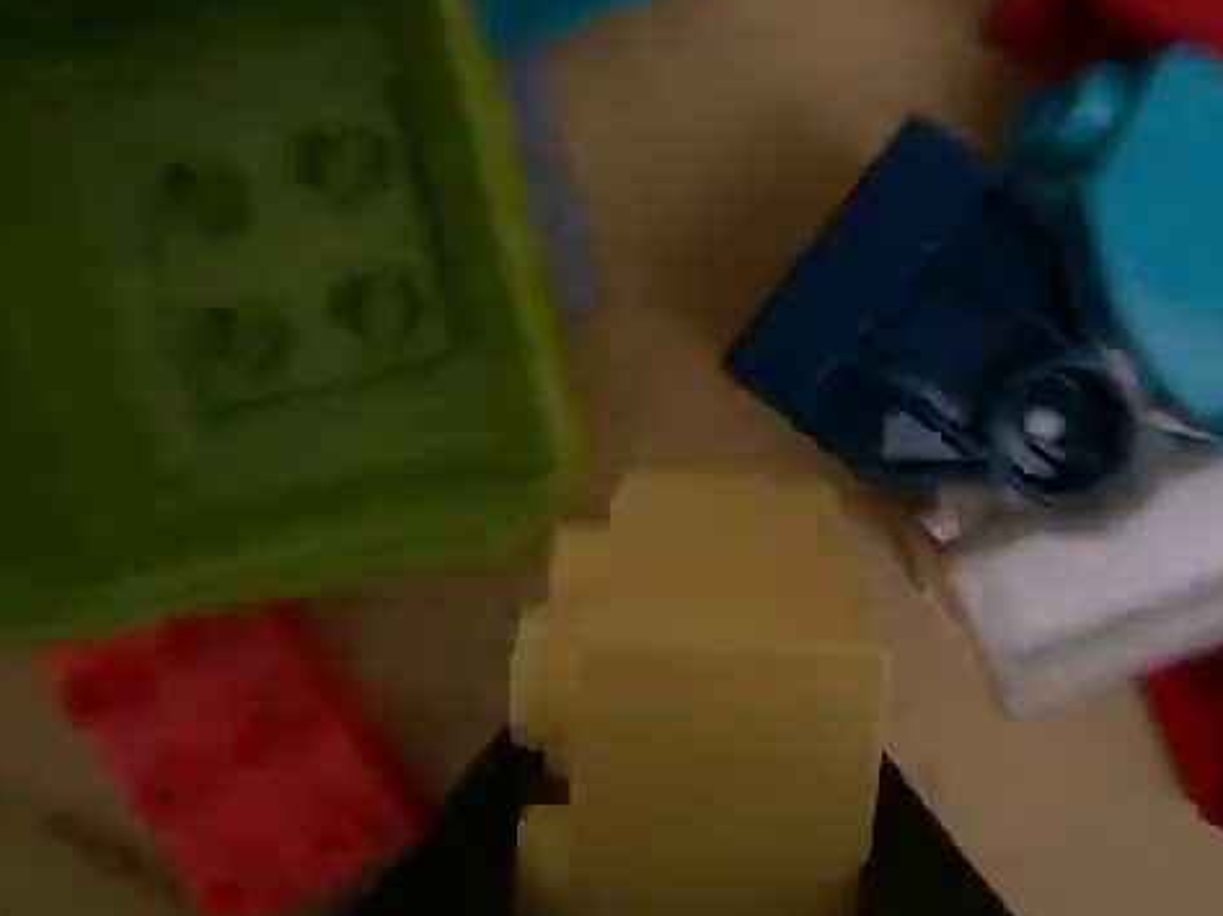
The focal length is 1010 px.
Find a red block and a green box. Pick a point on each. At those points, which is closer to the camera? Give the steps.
Red block: at (246, 759), depth: about 14.1 cm
Green box: at (182, 254), depth: about 12.0 cm
Compare the depths: 12.0 < 14.1
Closer: green box
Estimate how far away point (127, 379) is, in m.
0.12
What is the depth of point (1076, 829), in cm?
15.3
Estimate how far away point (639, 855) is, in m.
0.06
